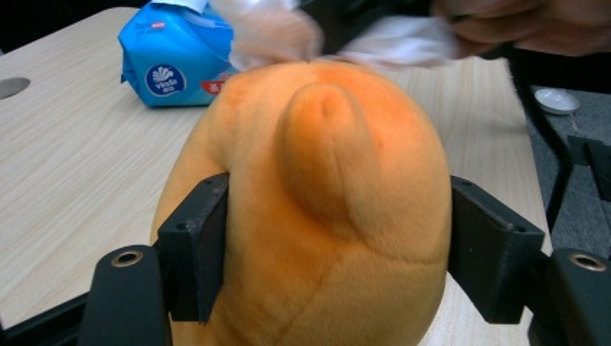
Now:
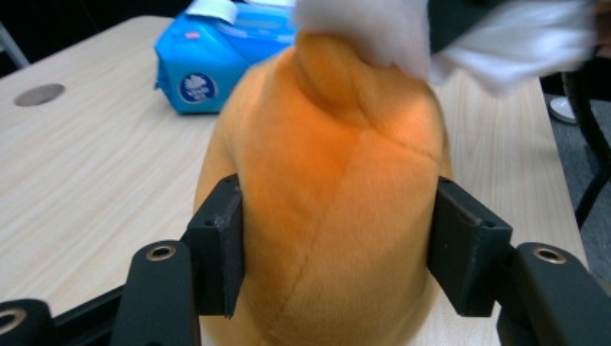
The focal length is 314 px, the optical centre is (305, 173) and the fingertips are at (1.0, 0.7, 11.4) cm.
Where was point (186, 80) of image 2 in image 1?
[153, 72]
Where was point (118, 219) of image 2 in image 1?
[80, 217]
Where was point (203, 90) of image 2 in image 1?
[172, 82]
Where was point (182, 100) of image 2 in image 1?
[150, 93]
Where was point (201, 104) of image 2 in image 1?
[169, 97]
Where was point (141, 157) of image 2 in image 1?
[108, 153]
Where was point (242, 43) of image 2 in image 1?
[210, 33]
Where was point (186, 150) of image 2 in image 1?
[155, 144]
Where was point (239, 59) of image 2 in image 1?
[207, 50]
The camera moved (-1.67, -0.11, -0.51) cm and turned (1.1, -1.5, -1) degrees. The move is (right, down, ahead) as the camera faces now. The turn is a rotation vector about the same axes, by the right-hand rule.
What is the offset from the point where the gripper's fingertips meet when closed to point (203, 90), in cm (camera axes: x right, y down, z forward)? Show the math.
Same point in image 1: (172, 82)
Lens distortion: small, but the point shifts too little to triangulate reliably
Depth ≈ 28.3 cm
Right of the camera = (x - centre x) * depth / focal length = (203 - 305) * 28.3 / 314 = -9.2 cm
Down from the camera = (y - centre y) * depth / focal length = (90 - 173) * 28.3 / 314 = -7.5 cm
Offset = (right, down, depth) - fingertips = (-9.2, -7.5, 28.3) - (1.0, 0.7, 11.4) = (-10.2, -8.2, 16.9) cm
Is that point where the fingertips would close? no
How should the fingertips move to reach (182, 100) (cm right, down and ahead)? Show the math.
Same point in image 1: (150, 93)
Lens distortion: small
Corrected for the turn = (150, 93) rotated by (-1.1, 1.5, 1) degrees = (162, 98)
Parallax in x = 162 - 182 = -20 px
Pixels from centre = 162 - 305 = -143 px
Depth = (focal length * move right - pixels from centre * move ahead) / parallax = (314 * (-1.67) - (-143) * (-0.51)) / (-20) = (-524.38 - 72.93) / (-20) = -597.31 / (-20) = 29.9 cm
Right of the camera = (x - centre x) * depth / focal length = (182 - 305) * 29.9 / 314 = -11.7 cm
Down from the camera = (y - centre y) * depth / focal length = (100 - 173) * 29.9 / 314 = -7.0 cm
Offset = (right, down, depth) - fingertips = (-11.7, -7.0, 29.9) - (1.0, 0.7, 11.4) = (-12.7, -7.7, 18.5) cm
Is that point where the fingertips would close? no
